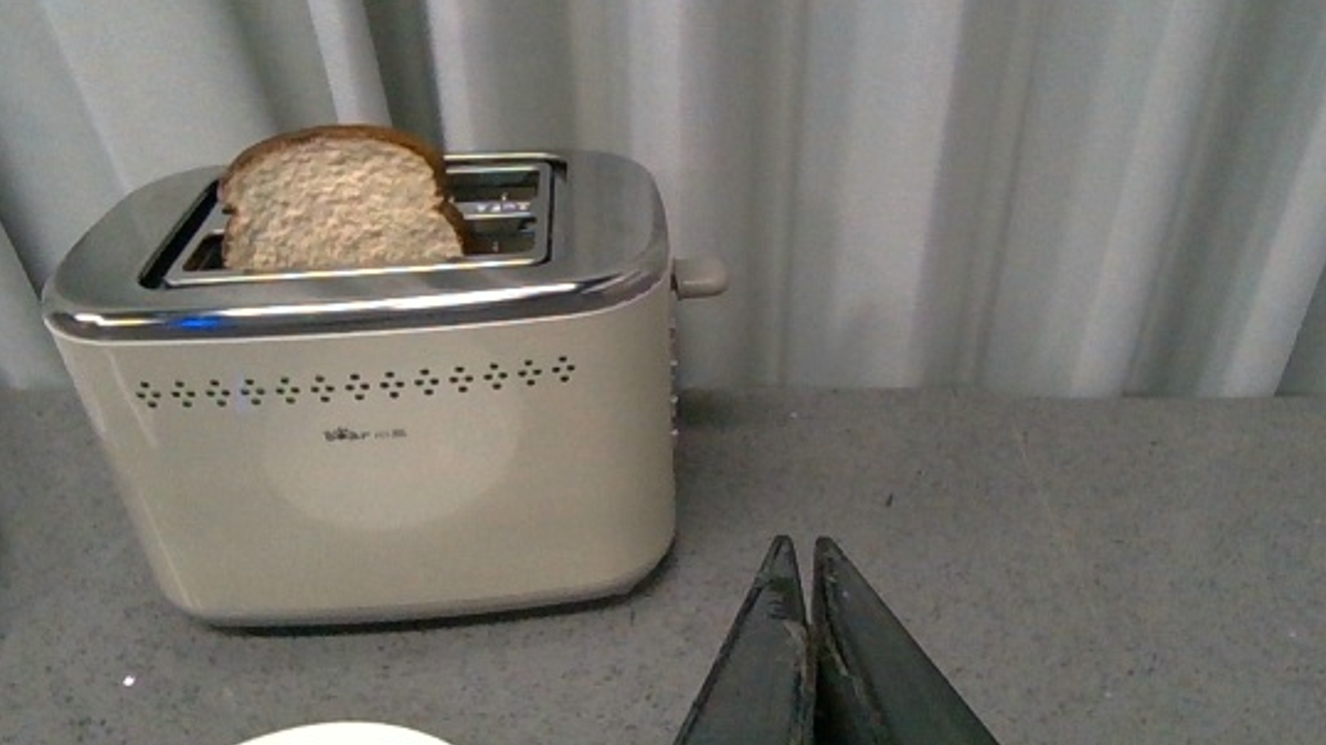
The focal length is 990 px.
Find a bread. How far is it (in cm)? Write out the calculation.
Pixel: (331, 196)
Opposite edges: (223, 201), (447, 194)
Size in pixels = sqrt((447 - 223)**2 + (201 - 194)**2) = 224 px
Real size ~ 9.1 cm
Depth = focal length * real size / size in pixels = 990 * 9.1 / 224 = 40.2 cm
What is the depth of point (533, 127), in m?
0.586
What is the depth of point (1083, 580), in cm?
49.2
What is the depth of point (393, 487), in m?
0.411
